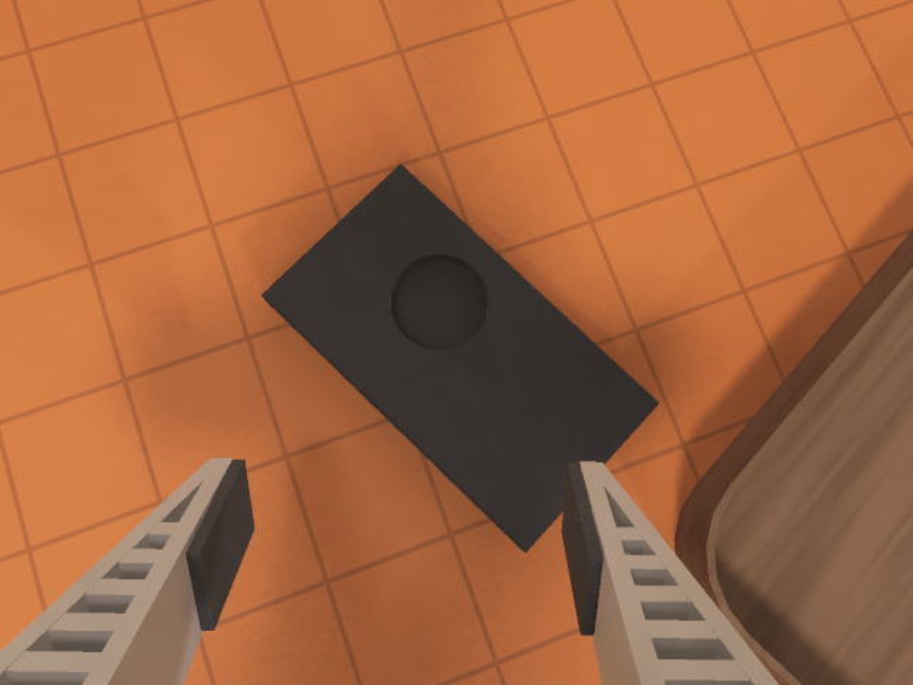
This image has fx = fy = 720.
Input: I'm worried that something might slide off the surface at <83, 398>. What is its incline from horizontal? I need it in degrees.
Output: About 0 degrees
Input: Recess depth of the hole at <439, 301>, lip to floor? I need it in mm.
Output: About 4 mm
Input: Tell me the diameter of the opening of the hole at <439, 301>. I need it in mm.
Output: About 23 mm
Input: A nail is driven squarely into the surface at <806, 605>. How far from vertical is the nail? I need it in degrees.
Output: About 0 degrees
